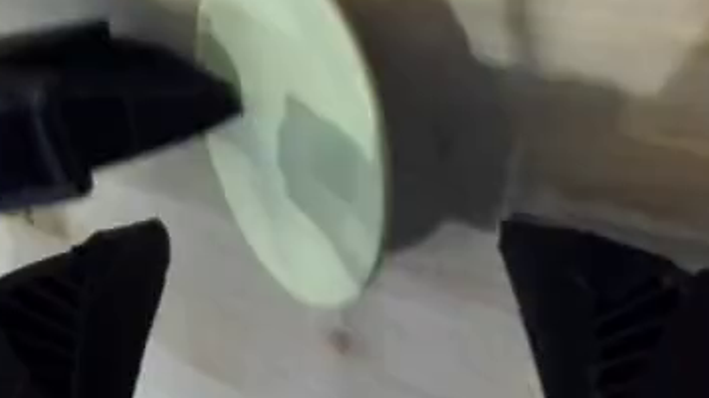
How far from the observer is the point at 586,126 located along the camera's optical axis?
7.96 inches

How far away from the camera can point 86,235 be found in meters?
0.363

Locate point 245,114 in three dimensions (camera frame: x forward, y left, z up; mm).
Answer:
(252, 38, 30)

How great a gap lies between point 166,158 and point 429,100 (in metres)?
0.131

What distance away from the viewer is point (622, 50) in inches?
7.45

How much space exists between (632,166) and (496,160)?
0.128 ft

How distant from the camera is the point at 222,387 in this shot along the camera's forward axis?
0.351 m

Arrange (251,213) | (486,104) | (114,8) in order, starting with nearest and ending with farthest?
(486,104)
(251,213)
(114,8)

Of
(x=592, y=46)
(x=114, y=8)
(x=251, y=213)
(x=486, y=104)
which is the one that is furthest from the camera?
(x=114, y=8)

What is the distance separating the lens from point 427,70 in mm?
222

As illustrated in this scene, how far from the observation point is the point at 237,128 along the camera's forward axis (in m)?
0.258

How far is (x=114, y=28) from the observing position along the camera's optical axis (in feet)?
0.956

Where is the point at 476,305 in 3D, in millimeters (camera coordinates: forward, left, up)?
(248, -41, -36)

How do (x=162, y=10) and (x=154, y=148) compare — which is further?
(x=162, y=10)

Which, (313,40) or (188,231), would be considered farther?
(188,231)

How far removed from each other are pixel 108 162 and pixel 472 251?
0.122 meters

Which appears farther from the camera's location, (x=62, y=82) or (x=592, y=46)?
(x=62, y=82)

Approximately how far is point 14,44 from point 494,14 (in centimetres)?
17.2

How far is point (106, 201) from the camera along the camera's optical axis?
34.2 centimetres

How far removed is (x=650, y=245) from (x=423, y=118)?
7.5 centimetres

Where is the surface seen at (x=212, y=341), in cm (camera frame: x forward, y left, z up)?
(34.1, 6.7, -6.7)

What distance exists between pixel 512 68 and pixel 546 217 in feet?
0.151

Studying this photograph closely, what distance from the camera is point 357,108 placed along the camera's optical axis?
7.62 inches
